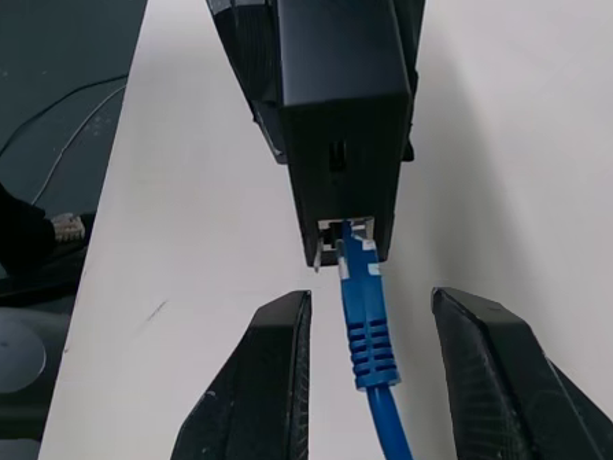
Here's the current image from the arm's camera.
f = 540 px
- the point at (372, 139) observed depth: 3.4 in
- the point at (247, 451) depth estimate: 2.4 in
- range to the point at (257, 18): 3.8 in
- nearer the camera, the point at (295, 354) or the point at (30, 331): the point at (295, 354)
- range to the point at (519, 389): 2.5 in
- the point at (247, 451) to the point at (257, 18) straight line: 2.8 in
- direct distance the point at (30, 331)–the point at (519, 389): 16.2 in
